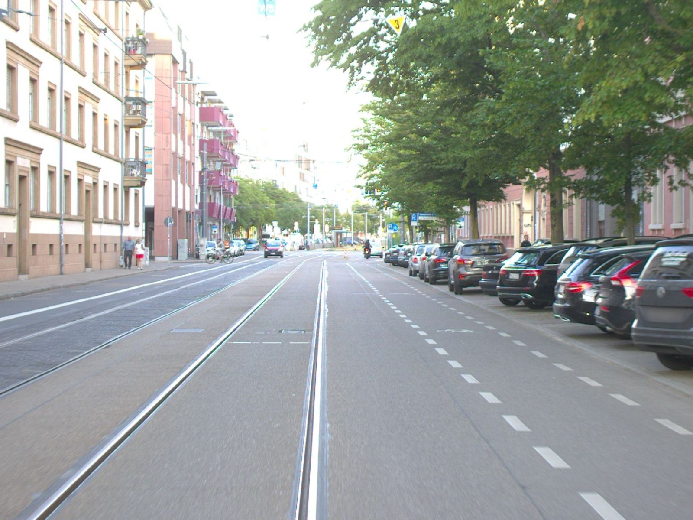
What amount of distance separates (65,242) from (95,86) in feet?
30.4

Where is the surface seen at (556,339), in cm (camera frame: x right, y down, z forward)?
(317, 120, 2243)

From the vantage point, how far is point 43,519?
7807 mm

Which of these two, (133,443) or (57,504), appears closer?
(57,504)

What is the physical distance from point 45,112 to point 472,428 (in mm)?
45168

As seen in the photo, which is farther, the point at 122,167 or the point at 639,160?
the point at 122,167

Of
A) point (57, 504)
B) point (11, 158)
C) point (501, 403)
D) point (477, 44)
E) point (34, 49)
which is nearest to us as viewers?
point (57, 504)

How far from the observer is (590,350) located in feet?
68.1

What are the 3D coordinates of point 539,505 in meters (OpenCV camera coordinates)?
(1.11, 1.40, 8.55)

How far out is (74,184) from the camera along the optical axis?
5947 cm

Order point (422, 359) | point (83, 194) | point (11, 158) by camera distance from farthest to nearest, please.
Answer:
point (83, 194), point (11, 158), point (422, 359)

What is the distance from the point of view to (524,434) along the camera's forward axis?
1158 centimetres

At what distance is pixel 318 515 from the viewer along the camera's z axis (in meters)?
8.05

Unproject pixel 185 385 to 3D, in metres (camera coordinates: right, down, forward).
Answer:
(-1.62, 1.25, 14.89)

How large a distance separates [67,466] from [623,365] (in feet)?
33.9

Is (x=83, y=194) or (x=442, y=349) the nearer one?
(x=442, y=349)

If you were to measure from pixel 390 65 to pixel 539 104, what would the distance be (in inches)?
347

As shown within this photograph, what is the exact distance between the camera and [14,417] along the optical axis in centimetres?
1210

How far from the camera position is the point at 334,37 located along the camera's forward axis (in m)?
40.1

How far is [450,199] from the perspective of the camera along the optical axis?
2790 inches

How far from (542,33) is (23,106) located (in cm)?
2304

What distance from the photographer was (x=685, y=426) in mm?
12536

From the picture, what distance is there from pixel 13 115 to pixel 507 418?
3825cm
